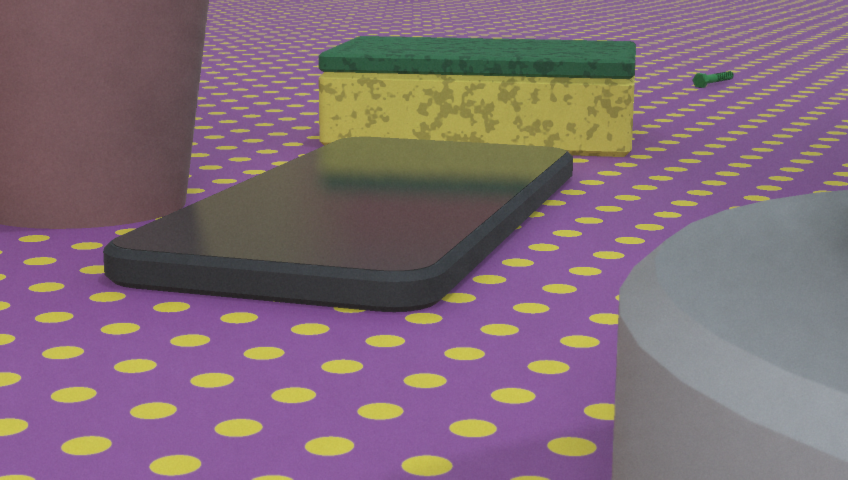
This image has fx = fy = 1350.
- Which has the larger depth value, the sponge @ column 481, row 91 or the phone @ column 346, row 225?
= sponge
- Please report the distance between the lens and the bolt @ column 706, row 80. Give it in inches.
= 23.4
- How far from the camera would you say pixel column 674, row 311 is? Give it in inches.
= 5.6
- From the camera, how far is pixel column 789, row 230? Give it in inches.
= 6.9
